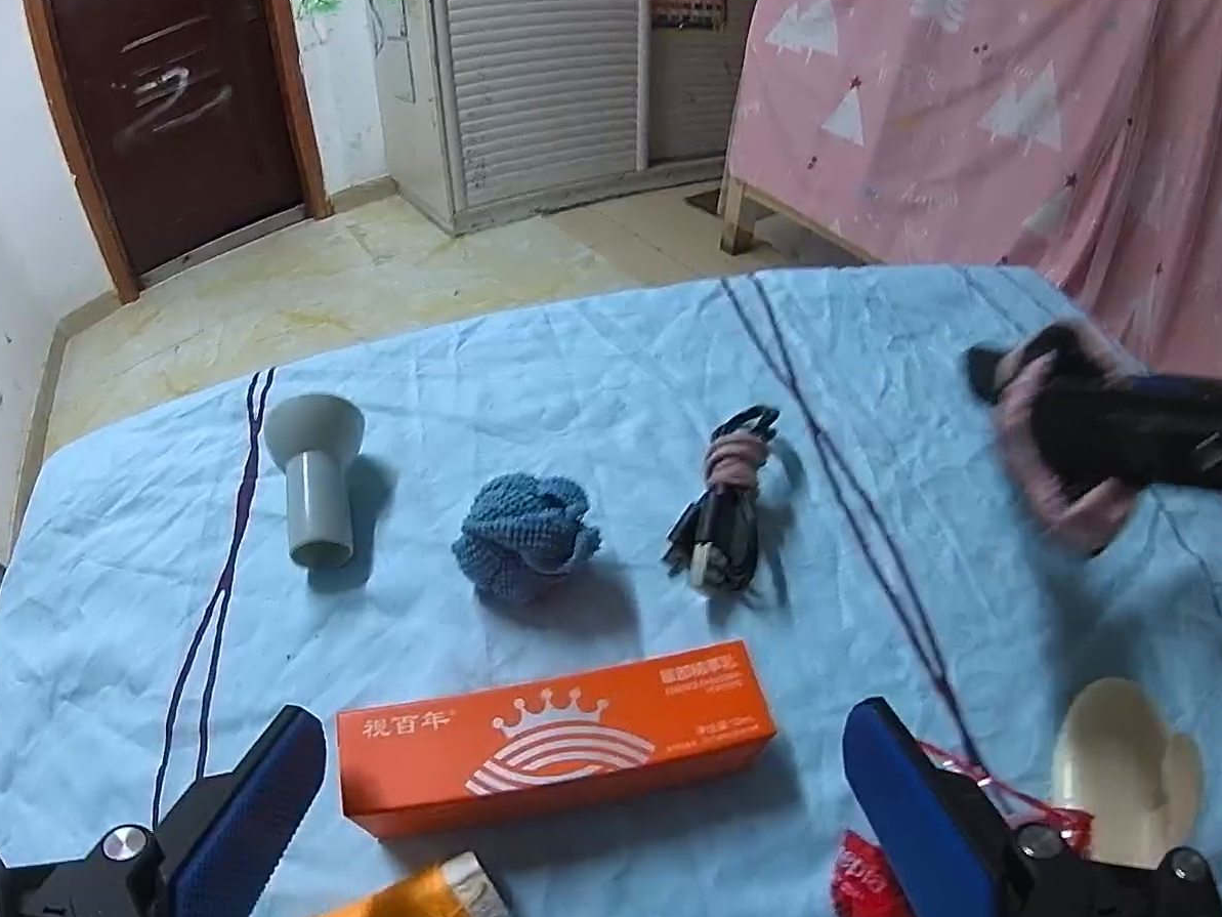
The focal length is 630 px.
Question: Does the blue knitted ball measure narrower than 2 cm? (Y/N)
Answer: N

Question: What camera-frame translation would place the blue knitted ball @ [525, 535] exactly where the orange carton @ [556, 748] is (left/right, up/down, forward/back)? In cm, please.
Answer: 0.8 cm to the right, 4.2 cm down and 3.1 cm back

